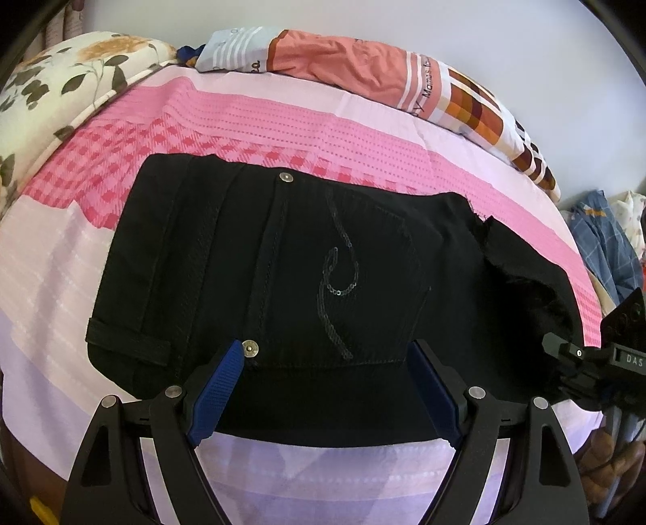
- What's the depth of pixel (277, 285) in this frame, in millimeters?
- 140 millimeters
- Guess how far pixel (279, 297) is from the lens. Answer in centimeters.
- 13.8 centimeters
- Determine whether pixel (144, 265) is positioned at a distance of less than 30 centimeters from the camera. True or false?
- true
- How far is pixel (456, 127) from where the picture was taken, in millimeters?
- 421 millimeters
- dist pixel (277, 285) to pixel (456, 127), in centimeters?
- 53.2 centimeters
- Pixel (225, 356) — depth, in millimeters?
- 94 millimeters
